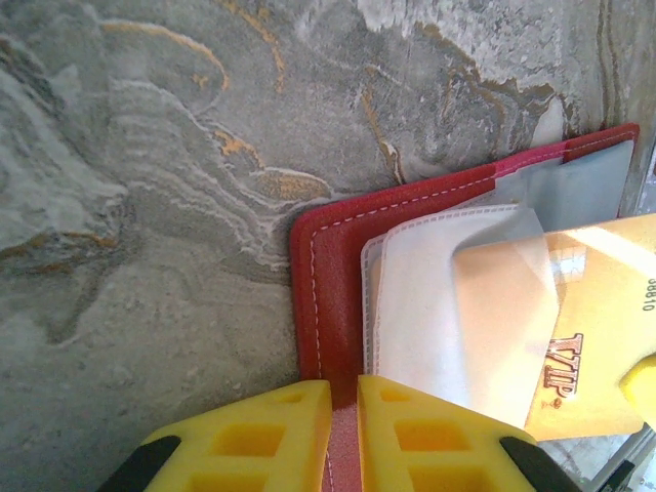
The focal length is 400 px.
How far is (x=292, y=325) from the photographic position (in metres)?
0.082

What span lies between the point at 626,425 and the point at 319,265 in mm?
118

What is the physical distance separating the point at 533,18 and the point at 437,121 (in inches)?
1.66

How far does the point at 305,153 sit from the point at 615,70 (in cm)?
13.2

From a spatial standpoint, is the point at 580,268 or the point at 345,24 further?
the point at 580,268

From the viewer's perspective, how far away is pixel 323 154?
0.074m

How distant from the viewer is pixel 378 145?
0.270ft

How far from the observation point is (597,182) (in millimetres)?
134

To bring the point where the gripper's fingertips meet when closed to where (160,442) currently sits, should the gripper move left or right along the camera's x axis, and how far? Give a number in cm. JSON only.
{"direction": "left", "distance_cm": 2.8}

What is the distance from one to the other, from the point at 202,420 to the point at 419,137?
71mm

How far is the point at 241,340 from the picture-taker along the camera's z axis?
76mm

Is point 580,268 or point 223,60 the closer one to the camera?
point 223,60

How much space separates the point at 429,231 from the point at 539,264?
0.107 ft

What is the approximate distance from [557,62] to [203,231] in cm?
11.1

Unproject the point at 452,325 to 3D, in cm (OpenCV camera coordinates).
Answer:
(2.9, 1.9, 9.7)

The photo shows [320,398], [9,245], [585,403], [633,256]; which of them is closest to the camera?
[9,245]

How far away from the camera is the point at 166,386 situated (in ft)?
0.226

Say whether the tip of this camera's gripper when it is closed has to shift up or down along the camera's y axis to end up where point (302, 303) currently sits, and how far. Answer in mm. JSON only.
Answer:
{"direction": "up", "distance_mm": 24}

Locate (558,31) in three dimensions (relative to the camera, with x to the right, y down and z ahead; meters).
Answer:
(0.062, -0.060, 0.110)

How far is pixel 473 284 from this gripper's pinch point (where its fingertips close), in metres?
0.041

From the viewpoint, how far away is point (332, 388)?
0.089 meters

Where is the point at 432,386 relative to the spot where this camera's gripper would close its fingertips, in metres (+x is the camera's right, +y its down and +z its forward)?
(0.023, 0.000, 0.007)

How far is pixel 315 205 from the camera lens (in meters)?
0.077

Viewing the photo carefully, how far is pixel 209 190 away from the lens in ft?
0.207

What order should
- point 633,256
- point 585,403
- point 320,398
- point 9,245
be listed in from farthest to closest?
point 585,403, point 633,256, point 320,398, point 9,245

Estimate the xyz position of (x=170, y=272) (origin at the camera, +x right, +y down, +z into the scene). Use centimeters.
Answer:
(-2.6, 0.4, 6.3)

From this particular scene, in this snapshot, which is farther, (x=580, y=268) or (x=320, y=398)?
(x=580, y=268)
